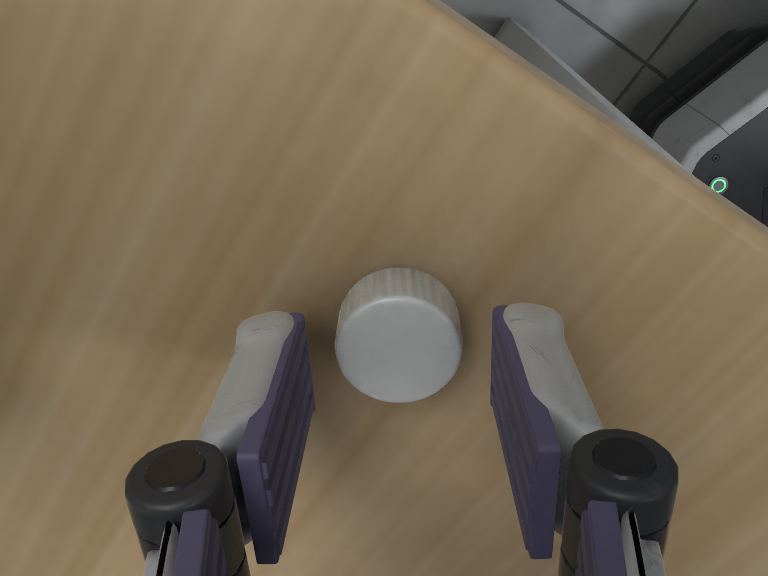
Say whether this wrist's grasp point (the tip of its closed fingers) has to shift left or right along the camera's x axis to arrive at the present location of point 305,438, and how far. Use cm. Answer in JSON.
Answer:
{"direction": "left", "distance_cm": 1.9}

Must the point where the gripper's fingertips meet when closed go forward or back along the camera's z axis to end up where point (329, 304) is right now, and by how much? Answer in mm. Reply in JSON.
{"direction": "forward", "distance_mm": 23}

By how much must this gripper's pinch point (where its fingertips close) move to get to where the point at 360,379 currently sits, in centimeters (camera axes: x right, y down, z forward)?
(-0.8, -0.2, 1.5)

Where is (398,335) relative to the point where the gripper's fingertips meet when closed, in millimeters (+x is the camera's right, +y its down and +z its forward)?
(0, -11, 10)

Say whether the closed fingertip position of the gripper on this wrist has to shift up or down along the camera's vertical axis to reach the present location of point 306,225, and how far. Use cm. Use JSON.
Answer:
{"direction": "up", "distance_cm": 3.5}

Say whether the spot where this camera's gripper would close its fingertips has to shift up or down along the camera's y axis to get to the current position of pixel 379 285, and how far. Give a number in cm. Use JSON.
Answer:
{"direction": "up", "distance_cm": 2.2}

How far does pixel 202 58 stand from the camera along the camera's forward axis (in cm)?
13.2

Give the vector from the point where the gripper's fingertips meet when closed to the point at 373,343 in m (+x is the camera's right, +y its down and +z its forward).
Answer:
(-0.005, -0.010, 0.011)

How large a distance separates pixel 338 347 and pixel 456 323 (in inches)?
1.00

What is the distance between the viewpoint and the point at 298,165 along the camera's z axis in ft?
0.466

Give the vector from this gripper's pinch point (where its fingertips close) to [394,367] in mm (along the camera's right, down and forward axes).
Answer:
(-1, -4, 13)

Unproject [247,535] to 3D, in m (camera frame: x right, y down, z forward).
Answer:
(-0.023, 0.043, 0.119)

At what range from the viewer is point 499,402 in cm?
13.5

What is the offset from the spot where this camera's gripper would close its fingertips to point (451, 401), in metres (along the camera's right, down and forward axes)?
(0.013, 0.006, 0.035)

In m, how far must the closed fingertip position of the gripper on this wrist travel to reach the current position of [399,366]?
0.014

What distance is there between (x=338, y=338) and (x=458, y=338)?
25 mm

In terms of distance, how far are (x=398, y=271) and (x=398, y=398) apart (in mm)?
28

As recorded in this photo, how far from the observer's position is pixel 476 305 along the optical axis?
157 millimetres

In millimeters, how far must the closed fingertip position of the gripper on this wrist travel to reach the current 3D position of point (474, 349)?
34

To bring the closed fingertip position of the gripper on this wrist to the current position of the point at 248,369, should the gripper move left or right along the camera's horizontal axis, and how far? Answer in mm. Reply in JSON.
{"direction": "left", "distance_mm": 27}
